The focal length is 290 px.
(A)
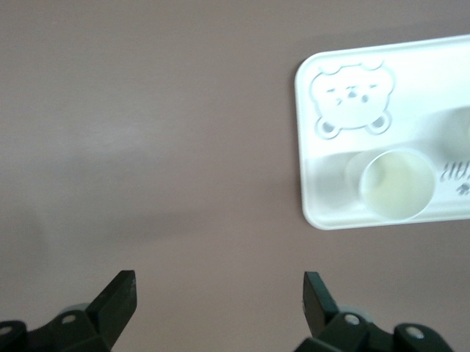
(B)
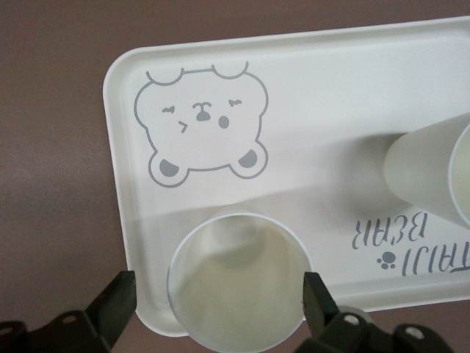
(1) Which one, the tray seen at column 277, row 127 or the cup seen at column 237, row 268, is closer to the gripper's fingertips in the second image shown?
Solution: the cup
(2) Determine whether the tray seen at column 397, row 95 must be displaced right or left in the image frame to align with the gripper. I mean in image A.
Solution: left
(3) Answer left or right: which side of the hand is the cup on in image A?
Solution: right
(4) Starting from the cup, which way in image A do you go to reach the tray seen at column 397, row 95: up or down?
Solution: up
